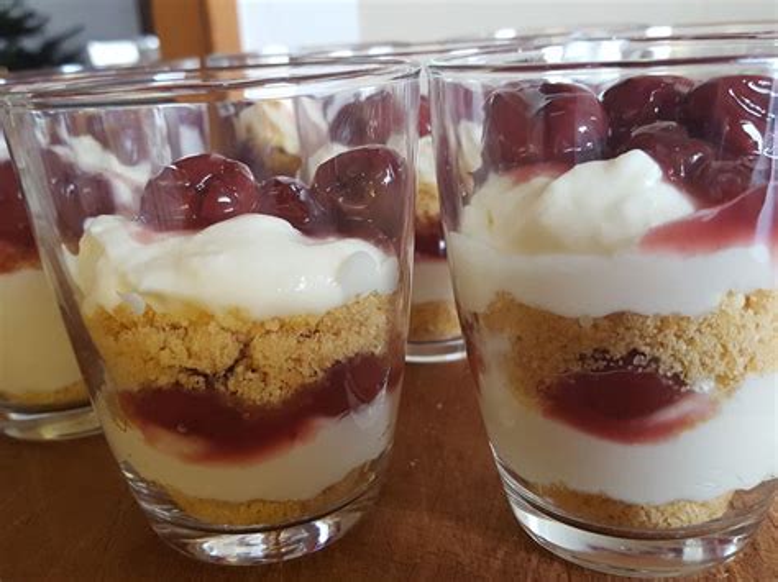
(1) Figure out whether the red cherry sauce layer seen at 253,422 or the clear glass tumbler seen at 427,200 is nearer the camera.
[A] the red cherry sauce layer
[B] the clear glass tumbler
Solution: [A]
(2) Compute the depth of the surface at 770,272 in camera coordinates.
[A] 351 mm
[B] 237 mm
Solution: [B]
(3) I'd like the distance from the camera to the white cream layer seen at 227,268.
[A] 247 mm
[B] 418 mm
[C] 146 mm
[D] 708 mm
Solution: [A]
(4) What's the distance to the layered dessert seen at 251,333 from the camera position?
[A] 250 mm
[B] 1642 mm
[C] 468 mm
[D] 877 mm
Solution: [A]
